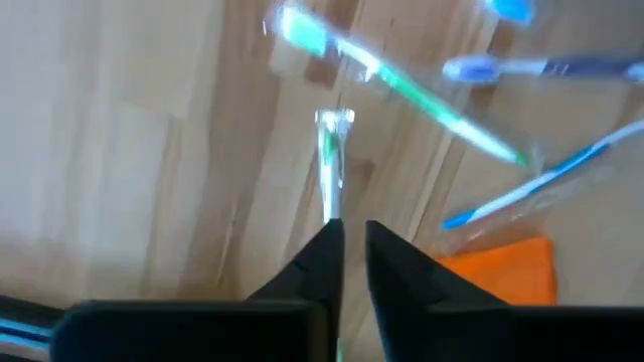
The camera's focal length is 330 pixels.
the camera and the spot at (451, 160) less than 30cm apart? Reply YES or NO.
YES
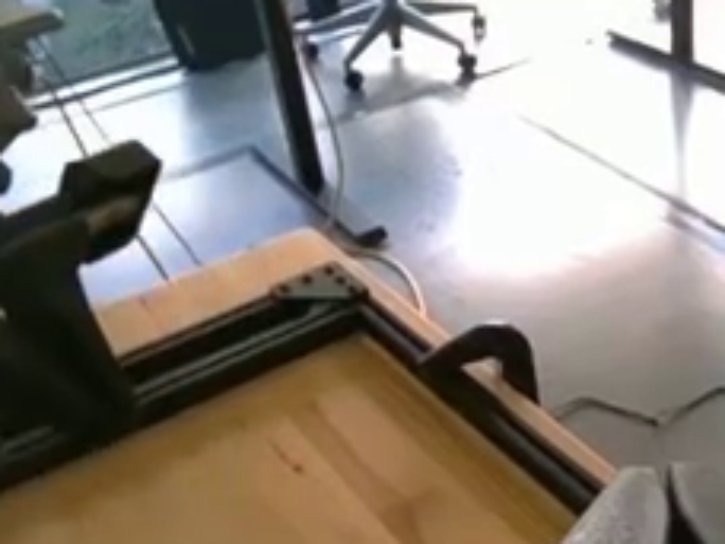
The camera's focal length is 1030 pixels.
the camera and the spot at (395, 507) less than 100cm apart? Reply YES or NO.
YES
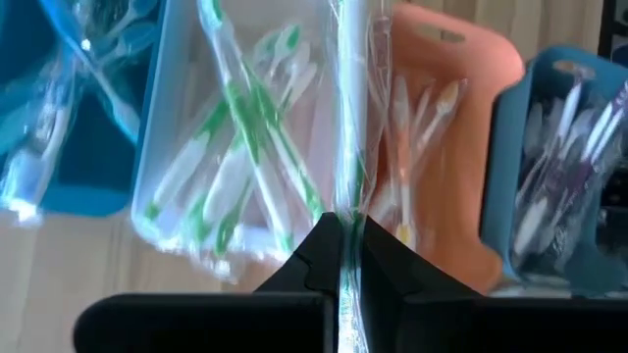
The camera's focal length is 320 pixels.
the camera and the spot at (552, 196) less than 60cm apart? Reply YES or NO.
YES
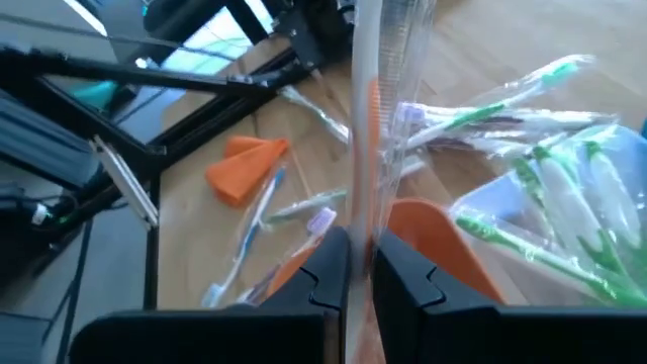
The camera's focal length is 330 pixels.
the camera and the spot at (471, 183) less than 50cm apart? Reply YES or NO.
YES
